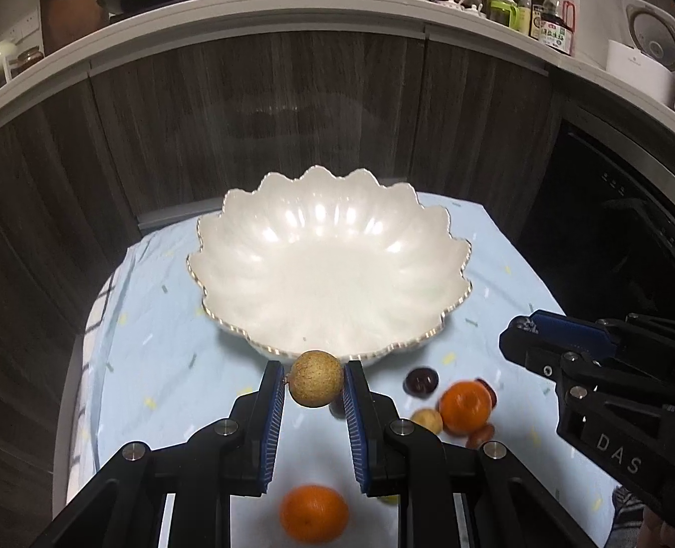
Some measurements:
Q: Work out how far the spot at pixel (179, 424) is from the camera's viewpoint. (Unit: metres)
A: 0.216m
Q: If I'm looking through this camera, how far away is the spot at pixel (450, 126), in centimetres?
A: 57.0cm
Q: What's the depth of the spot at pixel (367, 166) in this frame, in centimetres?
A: 60.5cm
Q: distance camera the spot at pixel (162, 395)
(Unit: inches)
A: 9.1in
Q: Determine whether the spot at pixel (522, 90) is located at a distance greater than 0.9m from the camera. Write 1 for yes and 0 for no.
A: 0
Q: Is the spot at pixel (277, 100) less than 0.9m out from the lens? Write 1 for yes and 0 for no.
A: 1
